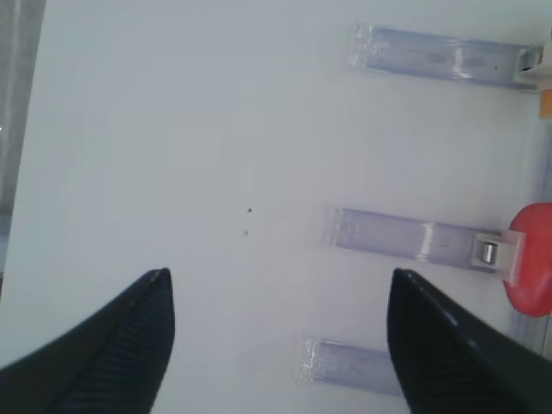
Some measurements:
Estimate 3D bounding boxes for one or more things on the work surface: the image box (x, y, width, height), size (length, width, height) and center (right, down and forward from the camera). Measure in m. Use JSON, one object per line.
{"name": "clear plastic holder", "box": [329, 208, 195, 77], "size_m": [0.131, 0.037, 0.051], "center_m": [0.110, 0.026, 0.330]}

